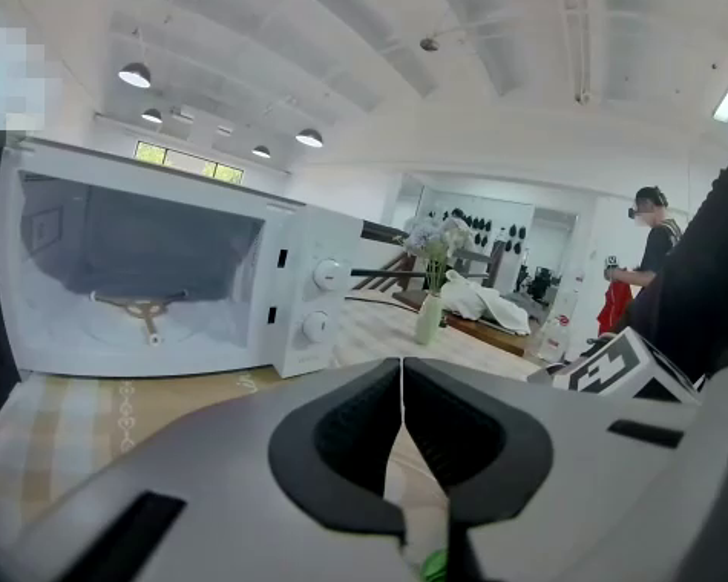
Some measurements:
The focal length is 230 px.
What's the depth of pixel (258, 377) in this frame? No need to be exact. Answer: 33cm
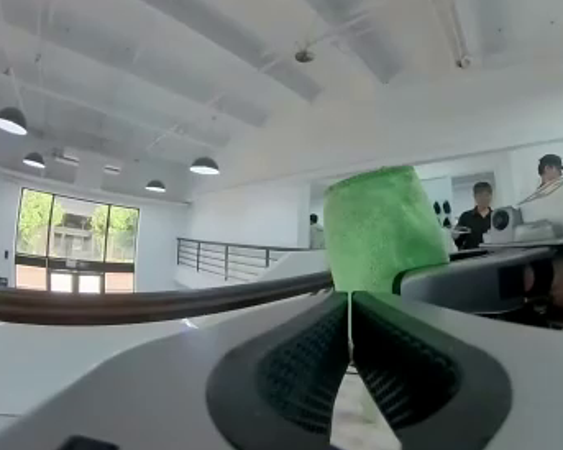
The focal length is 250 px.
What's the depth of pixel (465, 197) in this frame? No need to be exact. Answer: 378cm
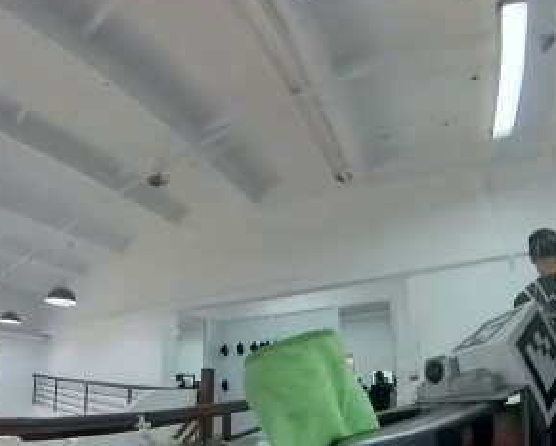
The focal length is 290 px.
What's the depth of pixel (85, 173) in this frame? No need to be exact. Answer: 316cm
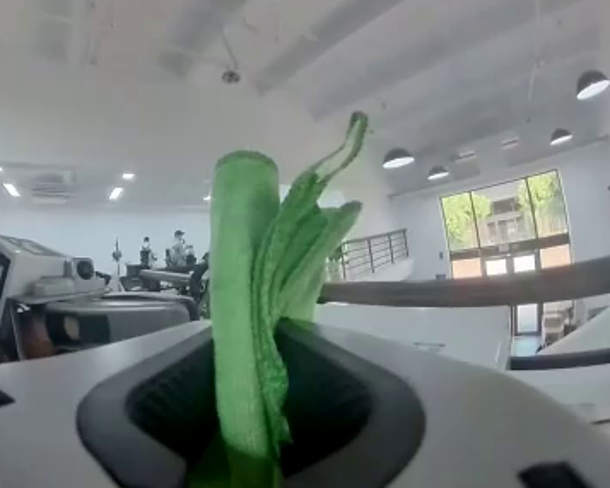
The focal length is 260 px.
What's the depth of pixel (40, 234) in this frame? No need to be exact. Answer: 339cm
